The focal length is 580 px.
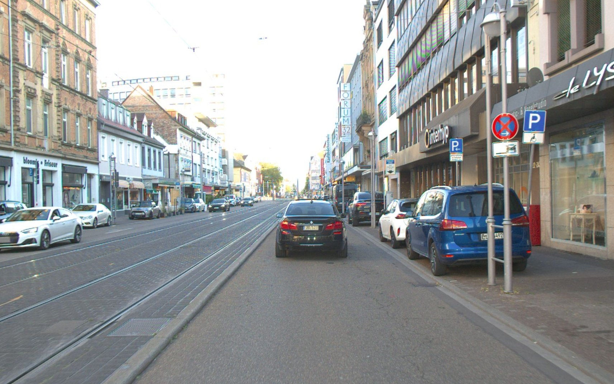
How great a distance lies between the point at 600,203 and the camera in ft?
46.6

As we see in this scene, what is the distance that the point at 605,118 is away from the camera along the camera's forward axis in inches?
507

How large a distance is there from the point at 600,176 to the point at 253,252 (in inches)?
356

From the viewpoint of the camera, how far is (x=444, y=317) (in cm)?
760

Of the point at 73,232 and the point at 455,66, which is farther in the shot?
the point at 455,66

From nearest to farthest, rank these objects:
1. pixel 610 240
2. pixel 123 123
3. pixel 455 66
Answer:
pixel 610 240, pixel 455 66, pixel 123 123

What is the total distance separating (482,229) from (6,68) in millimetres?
30081

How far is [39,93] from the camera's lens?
35756mm

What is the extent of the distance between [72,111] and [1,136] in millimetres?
9973

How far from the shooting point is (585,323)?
6857mm

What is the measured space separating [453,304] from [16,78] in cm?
3149

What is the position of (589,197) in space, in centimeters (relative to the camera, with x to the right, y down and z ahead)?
(723, 13, 1474)

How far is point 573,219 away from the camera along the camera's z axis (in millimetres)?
15430

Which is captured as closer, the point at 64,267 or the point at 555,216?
the point at 64,267

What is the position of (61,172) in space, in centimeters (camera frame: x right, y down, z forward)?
(-1637, -126, 3861)

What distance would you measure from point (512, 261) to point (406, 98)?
26.1m

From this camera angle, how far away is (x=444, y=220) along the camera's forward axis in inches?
441

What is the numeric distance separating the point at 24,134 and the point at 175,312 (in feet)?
99.7

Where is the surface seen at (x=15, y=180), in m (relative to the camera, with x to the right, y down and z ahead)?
(-16.42, -0.60, 32.57)

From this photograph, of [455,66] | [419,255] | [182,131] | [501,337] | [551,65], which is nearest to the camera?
[501,337]

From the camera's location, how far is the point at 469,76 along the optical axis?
931 inches

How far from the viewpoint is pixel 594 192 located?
14514 millimetres

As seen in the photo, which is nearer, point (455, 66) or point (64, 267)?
point (64, 267)
